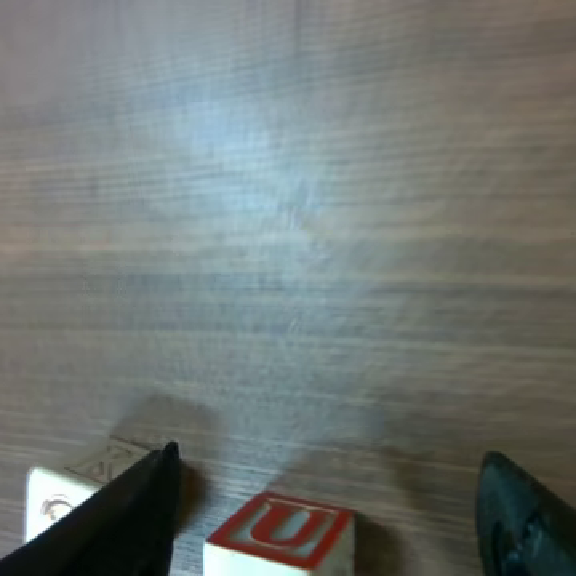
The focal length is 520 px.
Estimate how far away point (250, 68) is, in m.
0.147
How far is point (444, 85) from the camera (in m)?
0.127
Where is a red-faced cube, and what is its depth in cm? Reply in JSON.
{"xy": [285, 536], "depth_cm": 13.0}
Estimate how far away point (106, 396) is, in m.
0.175
